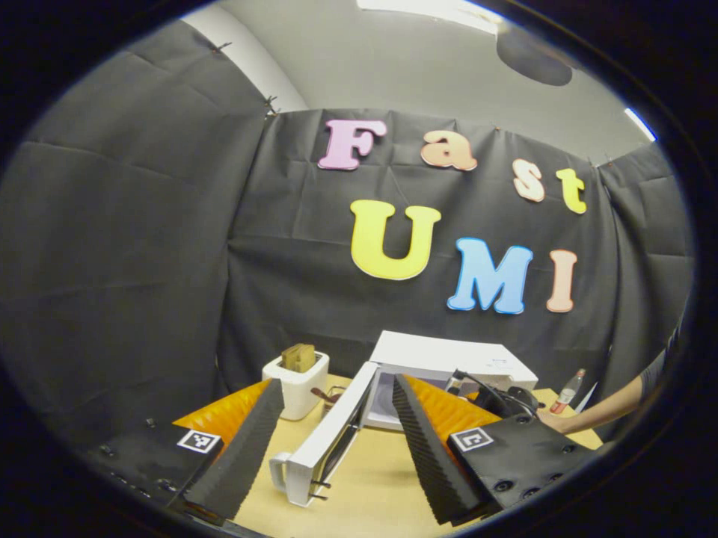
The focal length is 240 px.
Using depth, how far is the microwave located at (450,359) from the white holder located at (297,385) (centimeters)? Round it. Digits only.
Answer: 39
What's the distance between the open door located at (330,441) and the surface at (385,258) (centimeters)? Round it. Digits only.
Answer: 74
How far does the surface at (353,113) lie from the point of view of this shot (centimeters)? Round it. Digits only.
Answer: 99
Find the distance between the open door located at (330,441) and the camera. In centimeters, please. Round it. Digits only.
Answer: 24
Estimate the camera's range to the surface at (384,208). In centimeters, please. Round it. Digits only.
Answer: 91
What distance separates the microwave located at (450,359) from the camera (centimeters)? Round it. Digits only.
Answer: 54
